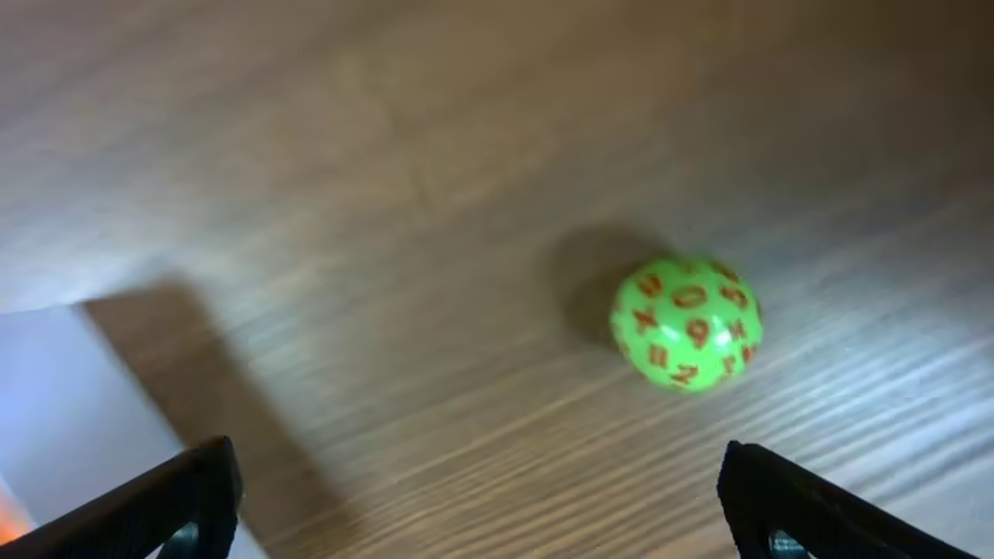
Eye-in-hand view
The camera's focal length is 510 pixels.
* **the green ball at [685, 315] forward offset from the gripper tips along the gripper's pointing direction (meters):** 0.119
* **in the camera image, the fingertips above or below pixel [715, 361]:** below
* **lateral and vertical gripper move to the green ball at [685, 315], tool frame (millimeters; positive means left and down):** (-82, 34)
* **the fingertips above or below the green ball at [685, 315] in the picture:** below
